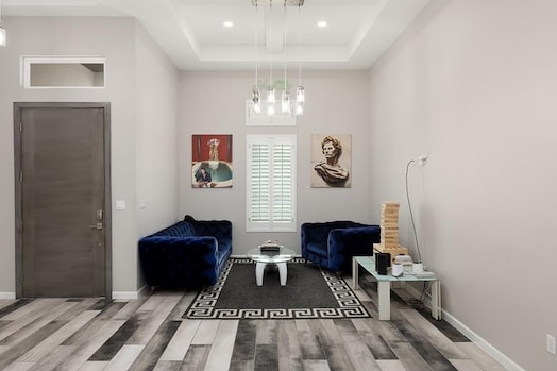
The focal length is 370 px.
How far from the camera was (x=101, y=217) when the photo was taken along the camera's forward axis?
14.5 feet

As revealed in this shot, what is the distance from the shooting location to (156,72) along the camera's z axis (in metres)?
5.35

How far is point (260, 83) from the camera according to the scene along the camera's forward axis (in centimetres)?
675

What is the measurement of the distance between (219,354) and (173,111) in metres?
4.55

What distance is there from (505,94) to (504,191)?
75 cm

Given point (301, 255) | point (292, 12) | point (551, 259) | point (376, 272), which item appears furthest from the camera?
point (301, 255)

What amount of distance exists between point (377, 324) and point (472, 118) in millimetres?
2148

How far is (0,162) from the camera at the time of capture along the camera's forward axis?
14.5 ft

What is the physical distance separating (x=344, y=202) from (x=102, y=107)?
4.35 metres

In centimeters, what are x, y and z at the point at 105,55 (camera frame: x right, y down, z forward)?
(-210, -157, 447)

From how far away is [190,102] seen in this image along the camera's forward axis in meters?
6.79

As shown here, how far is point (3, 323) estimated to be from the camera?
3.67 meters

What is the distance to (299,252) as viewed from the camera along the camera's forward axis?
6876 mm

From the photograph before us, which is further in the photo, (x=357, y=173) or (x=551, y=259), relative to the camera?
(x=357, y=173)

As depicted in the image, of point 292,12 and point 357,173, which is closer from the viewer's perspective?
point 292,12

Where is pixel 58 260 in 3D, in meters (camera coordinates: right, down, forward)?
(-2.67, 0.92, 4.44)

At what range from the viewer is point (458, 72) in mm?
3588

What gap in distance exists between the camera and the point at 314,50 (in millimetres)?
6369

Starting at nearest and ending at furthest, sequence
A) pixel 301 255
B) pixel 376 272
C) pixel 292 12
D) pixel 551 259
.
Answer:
pixel 551 259
pixel 376 272
pixel 292 12
pixel 301 255

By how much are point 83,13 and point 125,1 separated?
0.72 meters

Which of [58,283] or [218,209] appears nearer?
[58,283]

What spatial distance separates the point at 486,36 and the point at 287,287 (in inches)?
141

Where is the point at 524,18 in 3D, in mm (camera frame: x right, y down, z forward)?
(1748, -1186, 2681)
